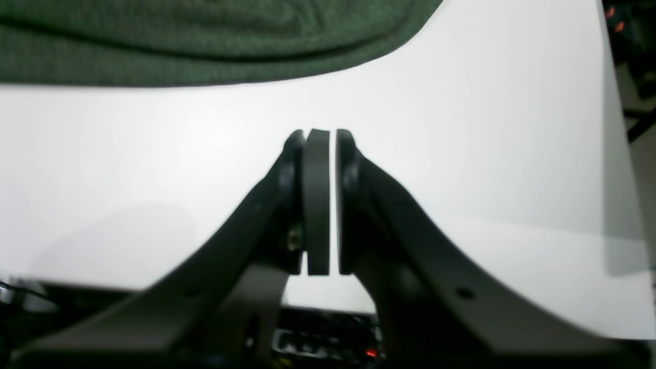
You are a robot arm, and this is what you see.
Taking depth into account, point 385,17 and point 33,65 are 8in apart.
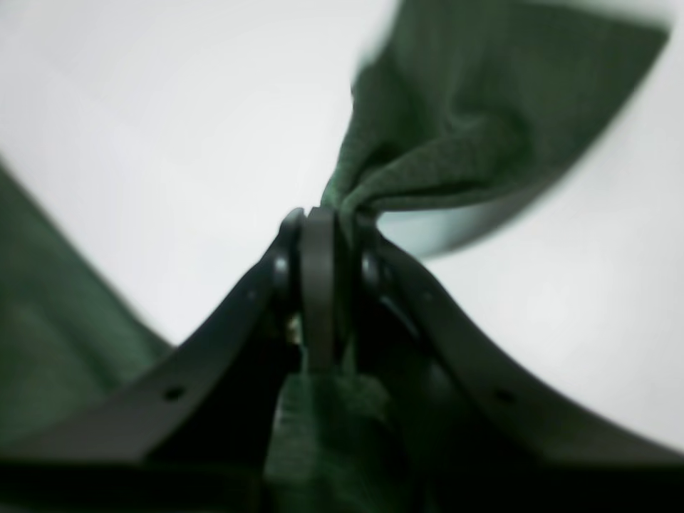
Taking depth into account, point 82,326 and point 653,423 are 10in apart.
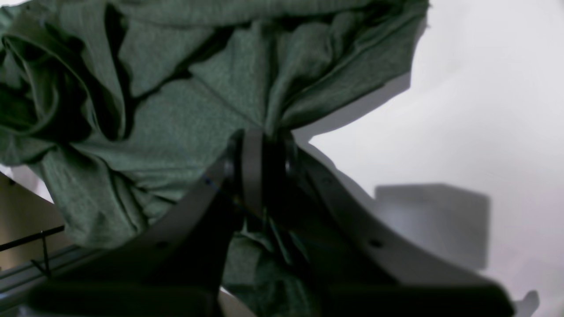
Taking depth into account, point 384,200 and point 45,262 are 17in apart.
